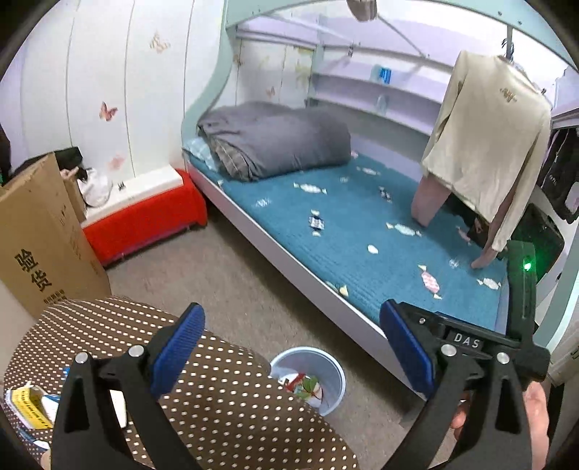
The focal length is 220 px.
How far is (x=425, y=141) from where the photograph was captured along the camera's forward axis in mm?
1206

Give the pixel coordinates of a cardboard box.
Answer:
(47, 238)

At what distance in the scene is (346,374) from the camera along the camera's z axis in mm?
820

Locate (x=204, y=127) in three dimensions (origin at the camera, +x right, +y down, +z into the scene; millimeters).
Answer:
(-548, -724, 1198)

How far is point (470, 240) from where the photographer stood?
0.92 meters

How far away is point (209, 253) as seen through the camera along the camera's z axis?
128.2 centimetres

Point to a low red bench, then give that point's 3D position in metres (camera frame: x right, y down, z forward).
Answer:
[144, 220], at (-0.840, -0.120, 1.076)

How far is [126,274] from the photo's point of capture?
105.8cm

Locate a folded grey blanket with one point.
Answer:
[275,137]

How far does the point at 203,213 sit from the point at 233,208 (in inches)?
17.91

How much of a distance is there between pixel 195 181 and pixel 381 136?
138.6 centimetres

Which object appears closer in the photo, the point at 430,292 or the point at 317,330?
the point at 430,292

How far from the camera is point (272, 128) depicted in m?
1.09

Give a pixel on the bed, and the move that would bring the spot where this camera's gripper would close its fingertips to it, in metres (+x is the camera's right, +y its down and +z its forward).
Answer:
(362,231), offset (0.288, -0.076, 0.745)

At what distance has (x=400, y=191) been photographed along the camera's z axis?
4.072 feet

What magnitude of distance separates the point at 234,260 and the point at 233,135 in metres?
0.70

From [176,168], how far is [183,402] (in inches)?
61.53

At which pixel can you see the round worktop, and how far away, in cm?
(224,390), 18.5 cm

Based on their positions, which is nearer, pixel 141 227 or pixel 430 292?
pixel 430 292

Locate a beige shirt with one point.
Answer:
[488,137]

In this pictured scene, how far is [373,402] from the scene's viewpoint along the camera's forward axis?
28.30 inches

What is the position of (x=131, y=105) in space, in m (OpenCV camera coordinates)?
(-0.970, -0.826, 0.891)

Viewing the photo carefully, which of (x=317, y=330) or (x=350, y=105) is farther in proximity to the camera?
(x=350, y=105)
